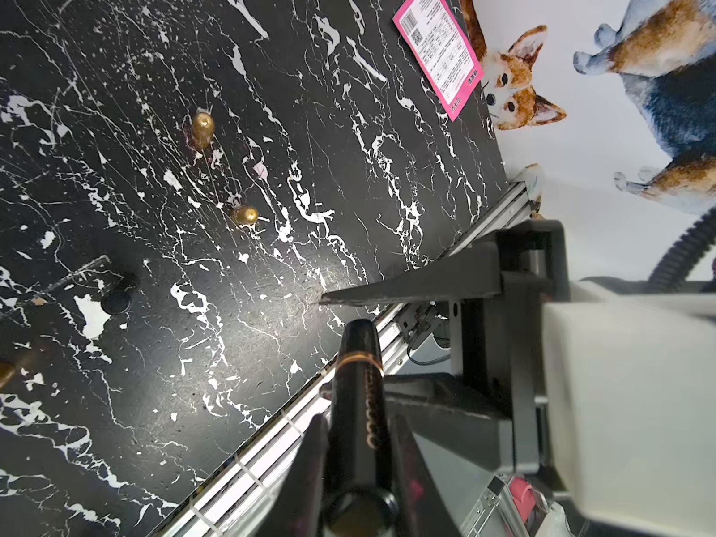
I wonder if point 58,509 is further away from the camera than point 411,172.
Answer:
no
Let me know the depth of point 458,291.
Answer:
roughly 12.5 cm
Who's farther from the camera here, point 317,460 or point 178,503?
Answer:
point 178,503
When you look at this photo, can you tell me which of the two, point 535,91 or point 545,202, is positioned farther away from the camera that took it?
Answer:
point 545,202
